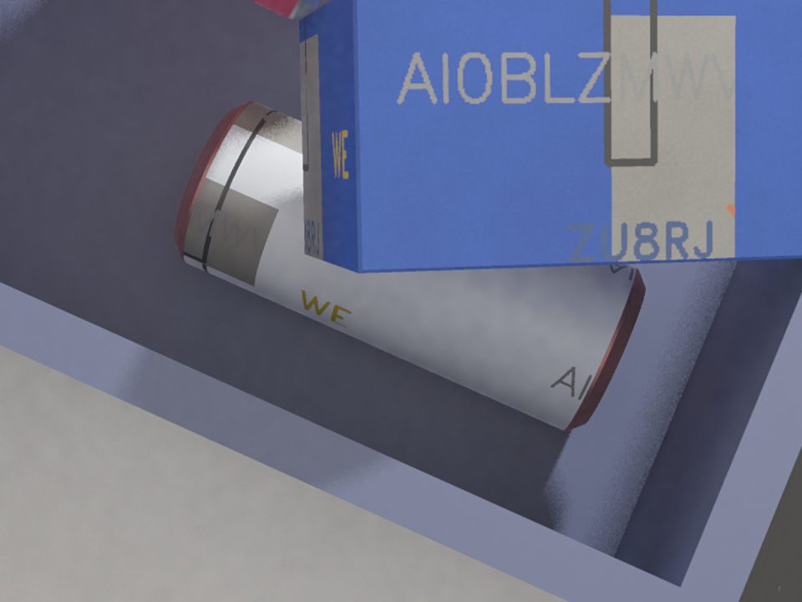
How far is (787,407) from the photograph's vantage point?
35.3 centimetres

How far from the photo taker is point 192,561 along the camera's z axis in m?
0.468

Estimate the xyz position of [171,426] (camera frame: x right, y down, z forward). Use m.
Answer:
(-0.073, 0.040, 0.474)

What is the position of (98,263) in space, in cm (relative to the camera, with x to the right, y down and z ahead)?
(-9.7, -1.2, 47.6)

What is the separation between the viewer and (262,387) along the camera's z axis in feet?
1.543

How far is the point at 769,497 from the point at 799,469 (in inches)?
4.66

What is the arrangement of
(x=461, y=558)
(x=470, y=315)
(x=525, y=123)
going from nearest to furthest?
1. (x=525, y=123)
2. (x=470, y=315)
3. (x=461, y=558)

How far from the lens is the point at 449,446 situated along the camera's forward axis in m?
0.468

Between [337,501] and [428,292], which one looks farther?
[337,501]

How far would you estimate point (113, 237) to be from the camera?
477 mm

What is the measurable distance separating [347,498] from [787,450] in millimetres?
104

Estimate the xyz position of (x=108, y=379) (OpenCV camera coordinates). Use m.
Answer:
(-0.069, 0.019, 0.353)

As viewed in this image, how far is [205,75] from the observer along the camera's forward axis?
0.485 meters

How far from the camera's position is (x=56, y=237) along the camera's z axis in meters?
0.477

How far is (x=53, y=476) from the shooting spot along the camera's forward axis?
18.56 inches

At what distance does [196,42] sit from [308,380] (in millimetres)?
117

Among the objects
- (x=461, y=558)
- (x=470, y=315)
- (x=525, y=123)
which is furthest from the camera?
(x=461, y=558)

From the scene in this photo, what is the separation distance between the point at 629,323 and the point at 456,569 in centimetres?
10.2

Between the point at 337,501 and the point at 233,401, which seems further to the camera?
the point at 337,501

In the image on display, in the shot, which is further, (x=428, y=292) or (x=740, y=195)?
(x=428, y=292)

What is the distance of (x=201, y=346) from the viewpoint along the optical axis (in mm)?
472

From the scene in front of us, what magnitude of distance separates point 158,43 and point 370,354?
12.3cm

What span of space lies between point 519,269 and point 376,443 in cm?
8.1
